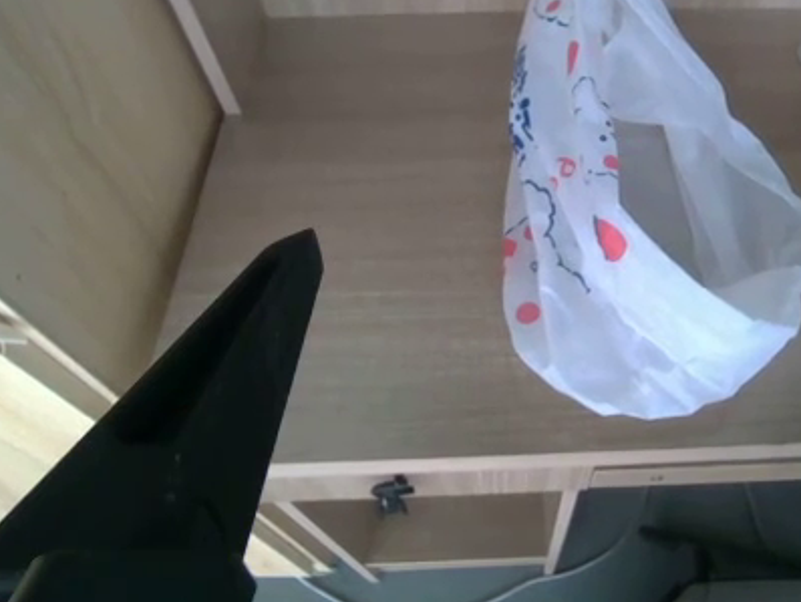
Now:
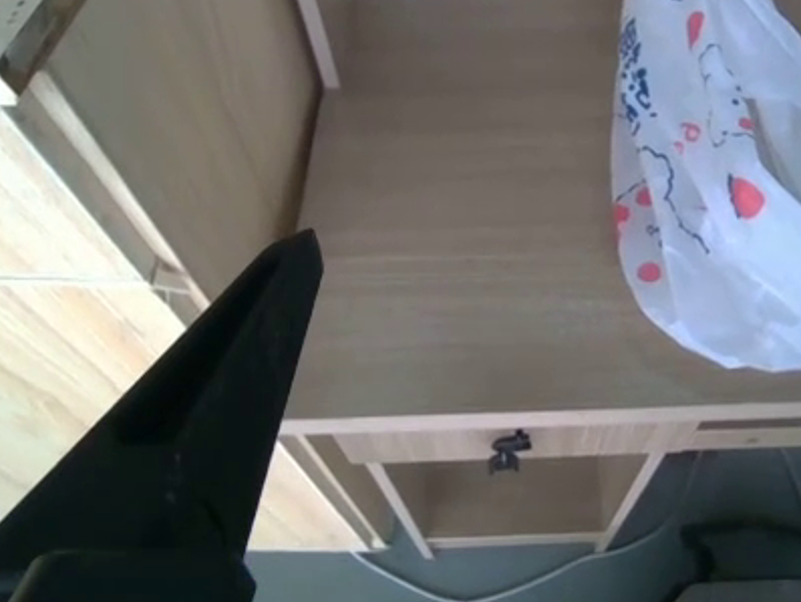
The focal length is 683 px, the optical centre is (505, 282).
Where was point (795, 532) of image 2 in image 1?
[748, 553]
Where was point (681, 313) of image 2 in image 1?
[555, 357]
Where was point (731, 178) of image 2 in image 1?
[596, 219]
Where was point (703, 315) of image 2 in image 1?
[578, 359]
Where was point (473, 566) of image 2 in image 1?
[419, 590]
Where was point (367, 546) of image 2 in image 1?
[306, 571]
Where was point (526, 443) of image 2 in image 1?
[407, 488]
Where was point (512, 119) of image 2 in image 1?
[414, 146]
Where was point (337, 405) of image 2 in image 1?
hidden
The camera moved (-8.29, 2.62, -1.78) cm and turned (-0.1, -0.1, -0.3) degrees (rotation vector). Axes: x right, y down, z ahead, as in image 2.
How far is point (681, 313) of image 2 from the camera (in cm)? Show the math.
In image 1: (555, 357)
Lens distortion: small
Corrected for the turn = (555, 357) rotated by (0.1, 0.1, 0.3) degrees = (556, 356)
Shift in x = 556 − 681 = -125 px
Pixels from centre = 556 − 505 = 51 px
Depth = (focal length × move right − pixels from centre × move ahead) / shift = (683 × (-8.29) − 51 × (-1.78)) / (-125) = (-5662.07 − (-90.78)) / (-125) = -5571.29 / (-125) = 44.6 cm
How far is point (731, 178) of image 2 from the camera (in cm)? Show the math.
In image 1: (596, 219)
Lens distortion: small
Corrected for the turn = (596, 219) rotated by (0.1, 0.1, 0.3) degrees = (598, 218)
Shift in x = 598 − 731 = -133 px
Pixels from centre = 598 − 505 = 93 px
Depth = (focal length × move right − pixels from centre × move ahead) / shift = (683 × (-8.29) − 93 × (-1.78)) / (-133) = (-5662.07 − (-165.54)) / (-133) = -5496.53 / (-133) = 41.3 cm
